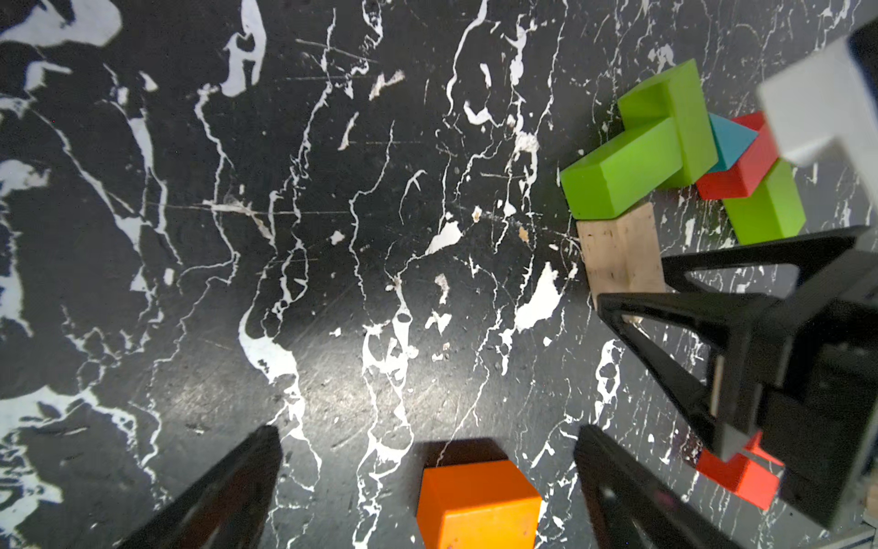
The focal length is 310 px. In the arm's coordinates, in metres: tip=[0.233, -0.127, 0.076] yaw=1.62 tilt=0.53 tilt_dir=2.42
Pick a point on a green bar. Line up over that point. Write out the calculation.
Green bar: pixel (614, 176)
Going straight down, the gripper lands at: (380, 364)
Offset right in the image ≈ 0.117 m
Offset up in the image ≈ 0.088 m
Image right, in the arm's axes = (cos(yaw), sin(yaw)) = (cos(1.62), sin(1.62)) = (-0.049, 0.999)
Image up, in the arm's axes = (-sin(yaw), cos(yaw)) = (-0.999, -0.049)
Move = offset right · image right + offset up · image up = 0.117 · (-0.049, 0.999) + 0.088 · (-0.999, -0.049) = (-0.094, 0.113) m
Goal = tip + move = (0.233, -0.127) + (-0.094, 0.113) = (0.139, -0.014) m
Length of the move = √((-0.094)² + 0.113²) = 0.147 m
Lined up already (within 0.02 m)? 0.147 ≥ 0.02, so no
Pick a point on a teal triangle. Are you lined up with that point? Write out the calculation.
Teal triangle: pixel (733, 138)
Going straight down, the gripper lands at: (380, 364)
Offset right in the image ≈ 0.217 m
Offset up in the image ≈ 0.115 m
Image right, in the arm's axes = (cos(yaw), sin(yaw)) = (cos(1.62), sin(1.62)) = (-0.049, 0.999)
Image up, in the arm's axes = (-sin(yaw), cos(yaw)) = (-0.999, -0.049)
Move = offset right · image right + offset up · image up = 0.217 · (-0.049, 0.999) + 0.115 · (-0.999, -0.049) = (-0.126, 0.211) m
Goal = tip + move = (0.233, -0.127) + (-0.126, 0.211) = (0.107, 0.084) m
Length of the move = √((-0.126)² + 0.211²) = 0.246 m
Lined up (within 0.02 m)? 0.246 ≥ 0.02, so no
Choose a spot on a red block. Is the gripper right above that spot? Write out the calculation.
Red block: pixel (733, 184)
Going straight down, the gripper lands at: (380, 364)
Offset right in the image ≈ 0.237 m
Offset up in the image ≈ 0.091 m
Image right, in the arm's axes = (cos(yaw), sin(yaw)) = (cos(1.62), sin(1.62)) = (-0.049, 0.999)
Image up, in the arm's axes = (-sin(yaw), cos(yaw)) = (-0.999, -0.049)
Move = offset right · image right + offset up · image up = 0.237 · (-0.049, 0.999) + 0.091 · (-0.999, -0.049) = (-0.103, 0.232) m
Goal = tip + move = (0.233, -0.127) + (-0.103, 0.232) = (0.130, 0.105) m
Length of the move = √((-0.103)² + 0.232²) = 0.254 m
Lined up (within 0.02 m)? 0.254 ≥ 0.02, so no
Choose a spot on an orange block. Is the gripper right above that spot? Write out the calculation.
Orange block: pixel (480, 502)
Going straight down, the gripper lands at: (380, 364)
Offset right in the image ≈ 0.043 m
Offset up in the image ≈ -0.063 m
Image right, in the arm's axes = (cos(yaw), sin(yaw)) = (cos(1.62), sin(1.62)) = (-0.049, 0.999)
Image up, in the arm's axes = (-sin(yaw), cos(yaw)) = (-0.999, -0.049)
Move = offset right · image right + offset up · image up = 0.043 · (-0.049, 0.999) + (-0.063) · (-0.999, -0.049) = (0.061, 0.046) m
Goal = tip + move = (0.233, -0.127) + (0.061, 0.046) = (0.294, -0.081) m
Length of the move = √(0.061² + 0.046²) = 0.076 m
Lined up (within 0.02 m)? 0.076 ≥ 0.02, so no
